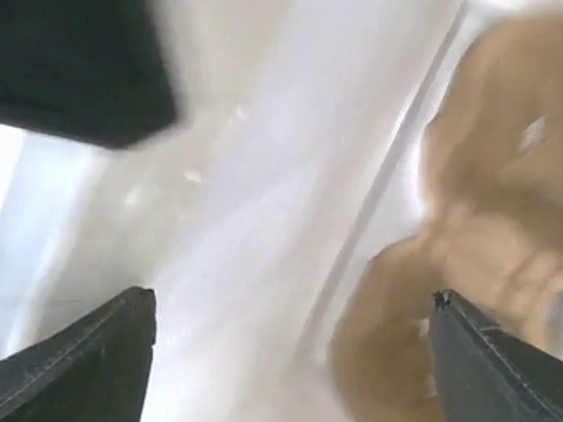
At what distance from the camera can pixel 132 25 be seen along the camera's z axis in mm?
95

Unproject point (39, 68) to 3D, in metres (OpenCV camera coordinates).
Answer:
(-0.033, -0.019, 0.090)

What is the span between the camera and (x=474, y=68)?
22.6 centimetres

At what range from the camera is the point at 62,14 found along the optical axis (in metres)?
0.087

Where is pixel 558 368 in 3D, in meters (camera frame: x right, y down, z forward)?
(0.042, 0.023, 0.094)

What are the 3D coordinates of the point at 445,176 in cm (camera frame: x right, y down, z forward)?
(5.9, -1.2, 23.0)

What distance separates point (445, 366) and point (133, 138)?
0.252ft

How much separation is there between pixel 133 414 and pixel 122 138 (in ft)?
0.201

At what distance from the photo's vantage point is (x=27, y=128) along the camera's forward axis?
9.5 centimetres

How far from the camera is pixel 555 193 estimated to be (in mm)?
217

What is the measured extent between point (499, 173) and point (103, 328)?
0.155 meters

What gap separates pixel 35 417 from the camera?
0.294 ft

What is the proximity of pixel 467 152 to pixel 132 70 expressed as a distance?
154mm

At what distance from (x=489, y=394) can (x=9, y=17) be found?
8.5 centimetres

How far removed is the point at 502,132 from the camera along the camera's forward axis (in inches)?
8.80

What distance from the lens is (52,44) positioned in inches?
3.50

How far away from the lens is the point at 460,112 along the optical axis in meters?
0.227
